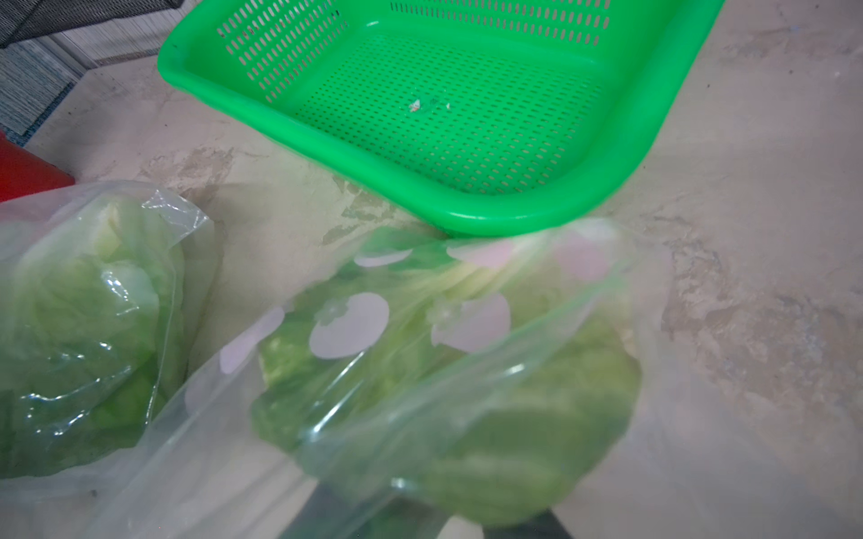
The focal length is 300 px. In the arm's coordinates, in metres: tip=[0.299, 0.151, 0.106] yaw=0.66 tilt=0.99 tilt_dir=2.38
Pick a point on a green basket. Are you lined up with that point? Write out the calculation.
Green basket: at (490, 111)
Where the gripper would land if it went straight down: (464, 444)
Offset right in the image ≈ 0.039 m
Offset up in the image ≈ 0.254 m
Image right, in the arm's axes = (cos(yaw), sin(yaw)) = (cos(0.66), sin(0.66)) = (0.790, 0.613)
Image up, in the arm's axes = (-sin(yaw), cos(yaw)) = (-0.613, 0.790)
Move = offset right × image right + offset up × image up = 0.039 × (0.790, 0.613) + 0.254 × (-0.613, 0.790) = (-0.125, 0.225) m
Goal = tip + move = (0.299, 0.151) + (-0.125, 0.225) = (0.174, 0.376) m
Distance to move = √((-0.125)² + 0.225²) = 0.257 m
Lined up (within 0.02 m)? 0.257 ≥ 0.02, so no
